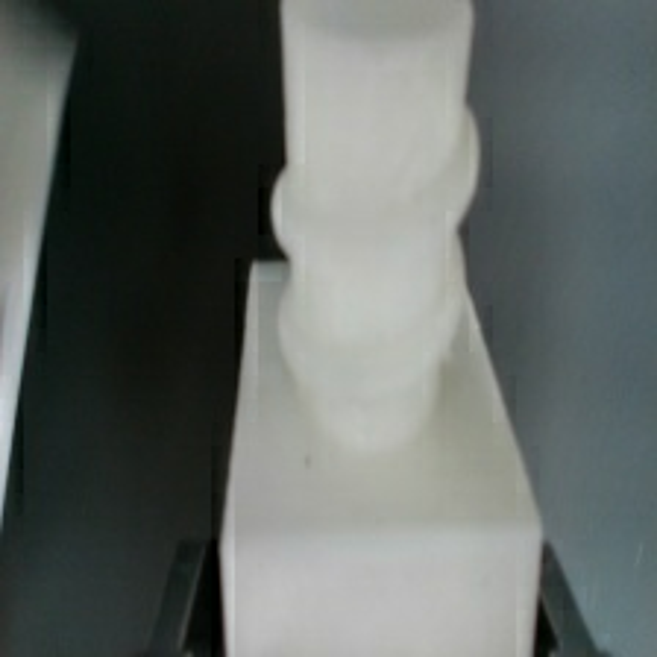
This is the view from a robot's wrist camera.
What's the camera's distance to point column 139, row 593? About 4.7 in.
